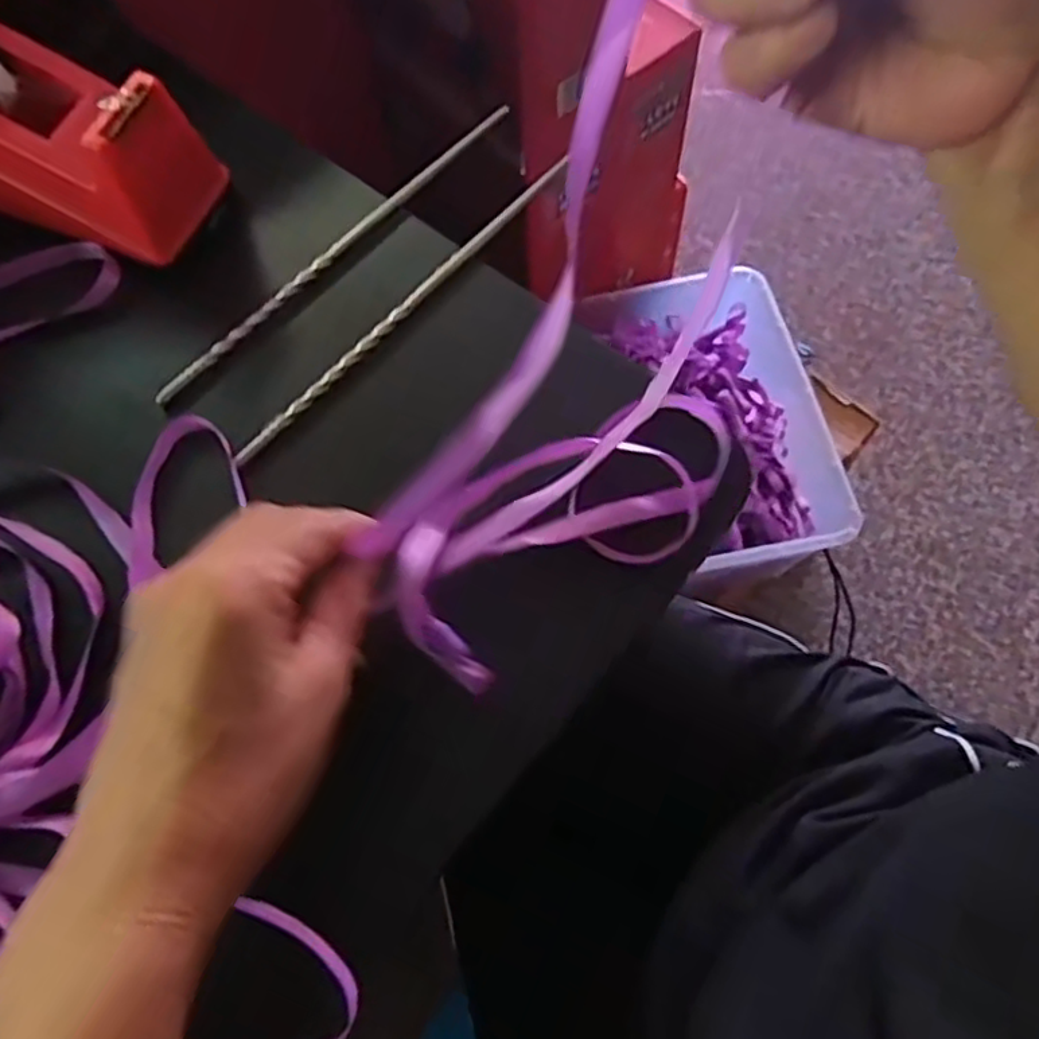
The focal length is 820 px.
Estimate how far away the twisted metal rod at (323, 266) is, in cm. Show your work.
Endpoints: (156, 402), (506, 108)
Actual size ~ 20.9 cm
Size in the image = sqrt((506 - 156)**2 + (402 - 108)**2) = 457 px
Distance from the camera = focal length * actual size / size in the image = 820 * 20.9 / 457 = 37.5 cm
